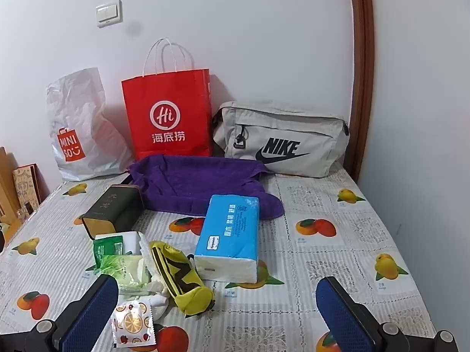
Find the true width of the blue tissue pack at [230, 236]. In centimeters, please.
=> 8.8 centimeters
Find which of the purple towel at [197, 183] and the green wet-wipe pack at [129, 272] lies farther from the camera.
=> The purple towel
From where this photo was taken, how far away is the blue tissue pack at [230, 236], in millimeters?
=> 342 millimeters
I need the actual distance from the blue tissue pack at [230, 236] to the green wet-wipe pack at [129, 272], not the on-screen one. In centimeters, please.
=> 15.3 centimeters
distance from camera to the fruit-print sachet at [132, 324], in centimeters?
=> 27.1 centimeters
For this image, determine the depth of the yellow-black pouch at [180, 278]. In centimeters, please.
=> 28.7 centimeters
